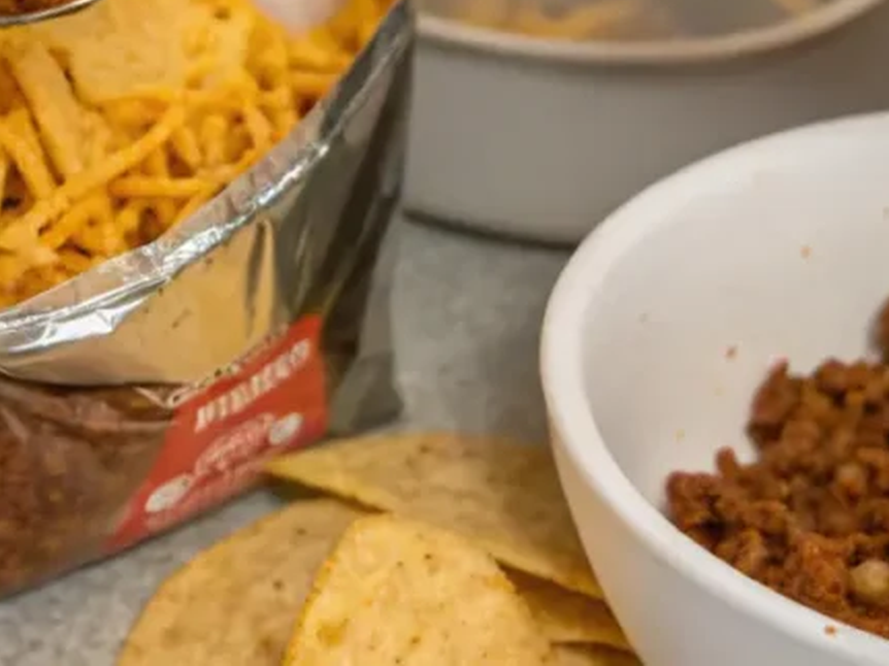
How far does the surface at x=846, y=398 lie from the point of view of this shot? Report lengths in mm.

706

So how far away from us is the open chip bag in this picture? Report lengths in mm.

660

Depth to the yellow corn chip at pixel x=456, y=495, please. Report lengths in mm.

699

I want to know how far the surface at x=508, y=351 is from the camera. Report lengths in mm.

753

